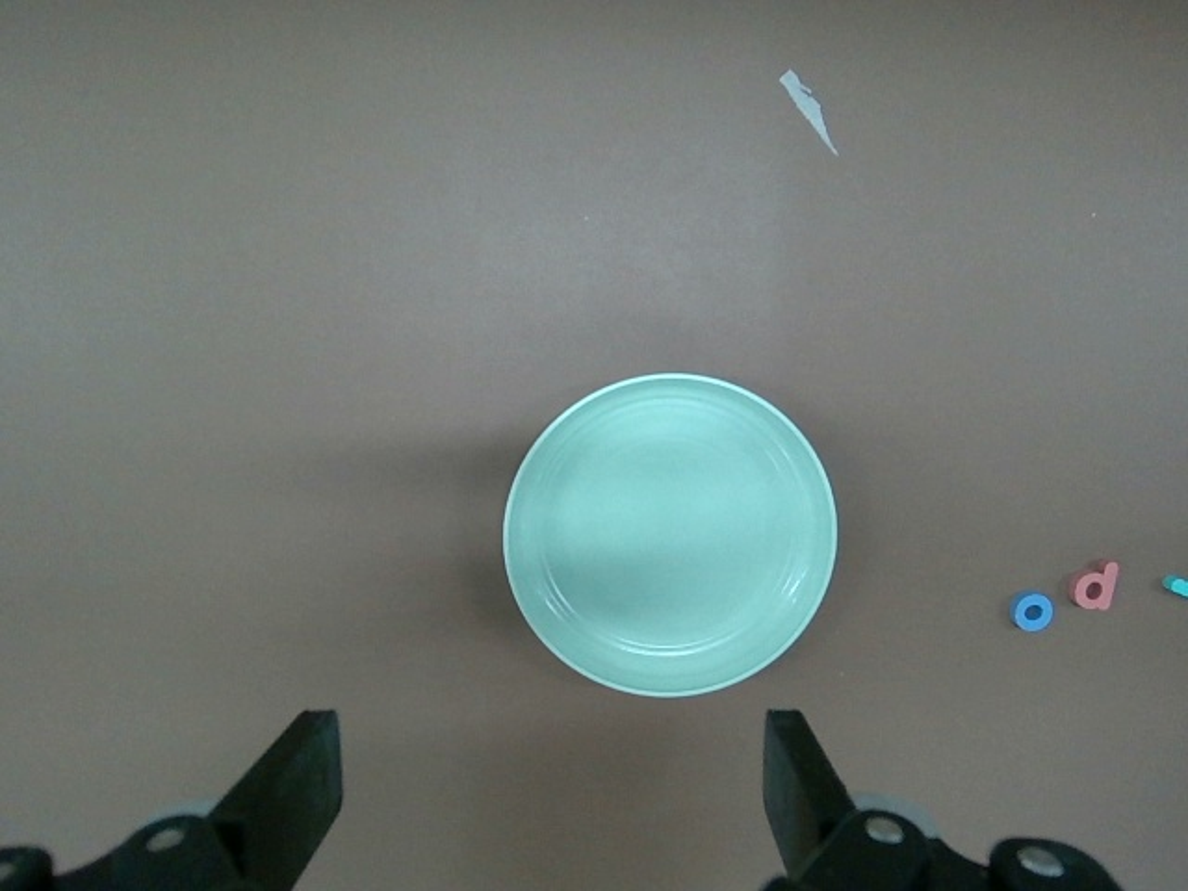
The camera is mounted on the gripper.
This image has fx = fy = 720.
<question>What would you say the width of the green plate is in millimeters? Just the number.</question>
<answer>197</answer>
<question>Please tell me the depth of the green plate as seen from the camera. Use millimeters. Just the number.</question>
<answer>447</answer>
